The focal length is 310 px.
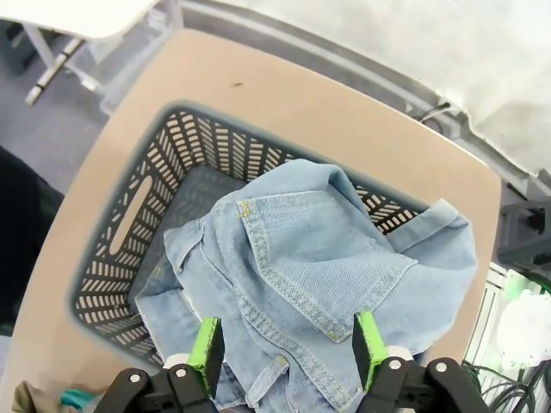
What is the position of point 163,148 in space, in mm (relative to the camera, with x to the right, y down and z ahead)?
(-105, -56, 282)

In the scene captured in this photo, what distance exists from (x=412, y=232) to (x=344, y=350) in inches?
5.34

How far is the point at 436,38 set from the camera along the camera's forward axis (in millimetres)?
1120

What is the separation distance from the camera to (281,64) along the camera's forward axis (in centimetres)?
42.3

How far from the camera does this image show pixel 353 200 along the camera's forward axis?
0.269 meters

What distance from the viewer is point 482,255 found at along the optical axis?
0.392 meters

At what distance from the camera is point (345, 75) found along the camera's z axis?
4.869 feet

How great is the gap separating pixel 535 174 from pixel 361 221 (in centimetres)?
188.4

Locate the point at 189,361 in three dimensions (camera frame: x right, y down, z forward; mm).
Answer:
(-30, 55, 99)

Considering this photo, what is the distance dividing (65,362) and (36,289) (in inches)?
3.98

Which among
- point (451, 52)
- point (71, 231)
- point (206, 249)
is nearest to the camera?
point (206, 249)

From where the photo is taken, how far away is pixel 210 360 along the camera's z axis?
0.106 m

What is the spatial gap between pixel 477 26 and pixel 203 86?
1218mm

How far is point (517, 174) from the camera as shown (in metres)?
1.461

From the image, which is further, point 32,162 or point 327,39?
point 327,39

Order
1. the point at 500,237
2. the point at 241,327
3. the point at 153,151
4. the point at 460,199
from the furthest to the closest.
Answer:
the point at 500,237, the point at 460,199, the point at 153,151, the point at 241,327

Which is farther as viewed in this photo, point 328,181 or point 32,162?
point 32,162

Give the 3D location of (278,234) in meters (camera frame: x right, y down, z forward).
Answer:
(0.003, 0.018, 0.209)

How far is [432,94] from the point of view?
1.422m

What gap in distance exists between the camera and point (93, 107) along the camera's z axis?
1304 mm

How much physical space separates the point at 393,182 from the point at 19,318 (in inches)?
21.41

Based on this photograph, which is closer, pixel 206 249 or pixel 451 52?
pixel 206 249

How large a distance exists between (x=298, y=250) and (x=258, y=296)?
42 millimetres
